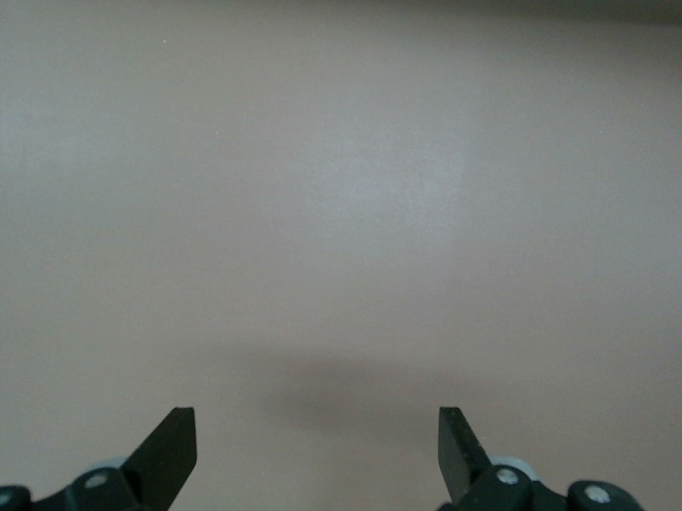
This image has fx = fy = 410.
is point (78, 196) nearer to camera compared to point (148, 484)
No

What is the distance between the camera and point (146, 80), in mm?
645

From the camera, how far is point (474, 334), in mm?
609

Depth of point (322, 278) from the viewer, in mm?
627

